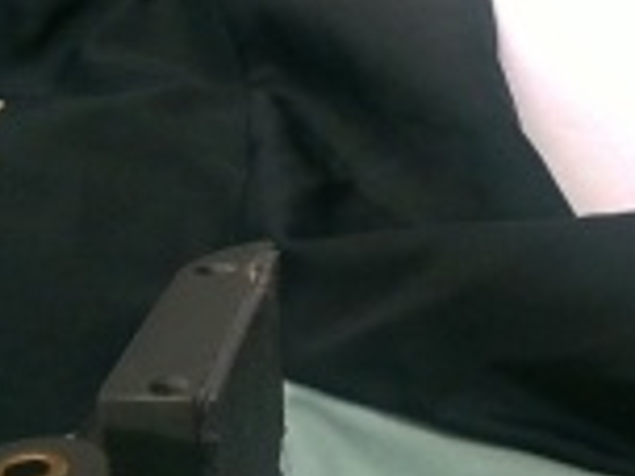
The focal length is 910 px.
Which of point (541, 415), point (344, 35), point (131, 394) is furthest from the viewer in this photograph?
point (344, 35)

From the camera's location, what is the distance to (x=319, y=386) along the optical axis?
146mm

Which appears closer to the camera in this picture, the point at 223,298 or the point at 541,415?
the point at 223,298

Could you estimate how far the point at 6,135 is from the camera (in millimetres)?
204

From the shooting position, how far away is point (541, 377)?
0.125m

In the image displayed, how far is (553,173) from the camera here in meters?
0.176

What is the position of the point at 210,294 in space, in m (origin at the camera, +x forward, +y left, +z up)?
(0.090, 0.010, -0.006)

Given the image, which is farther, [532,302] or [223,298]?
[532,302]

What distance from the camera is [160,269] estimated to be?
18.2 centimetres

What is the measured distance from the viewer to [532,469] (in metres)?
0.122

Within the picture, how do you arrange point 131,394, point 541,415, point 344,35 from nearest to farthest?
point 131,394
point 541,415
point 344,35

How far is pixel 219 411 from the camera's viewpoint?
73mm

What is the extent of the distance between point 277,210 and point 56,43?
0.073 meters

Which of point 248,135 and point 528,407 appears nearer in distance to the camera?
point 528,407

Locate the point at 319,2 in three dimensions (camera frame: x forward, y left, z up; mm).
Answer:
(187, -1, 46)

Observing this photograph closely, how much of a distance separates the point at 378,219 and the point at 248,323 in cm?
8.2

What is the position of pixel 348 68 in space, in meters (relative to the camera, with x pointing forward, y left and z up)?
(0.176, -0.006, 0.032)

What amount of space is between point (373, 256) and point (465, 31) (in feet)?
0.202

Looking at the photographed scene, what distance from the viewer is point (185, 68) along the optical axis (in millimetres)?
197

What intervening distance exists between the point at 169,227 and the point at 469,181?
6.2cm

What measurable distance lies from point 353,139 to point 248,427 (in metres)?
0.099

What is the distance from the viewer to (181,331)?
83 millimetres

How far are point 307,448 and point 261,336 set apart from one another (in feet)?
0.196
